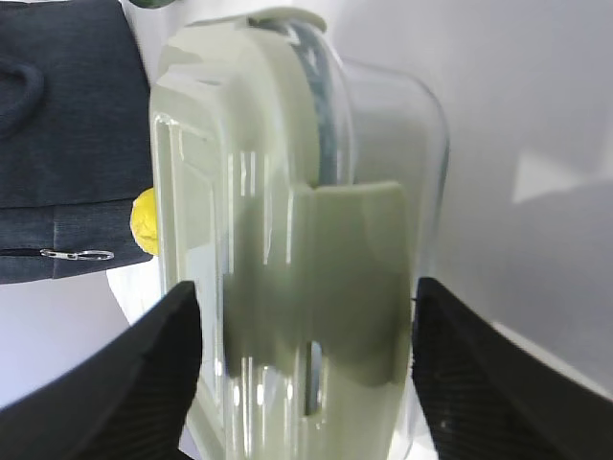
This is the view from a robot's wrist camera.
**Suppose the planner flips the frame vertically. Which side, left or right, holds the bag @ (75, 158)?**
left

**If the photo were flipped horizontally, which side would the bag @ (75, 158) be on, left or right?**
right

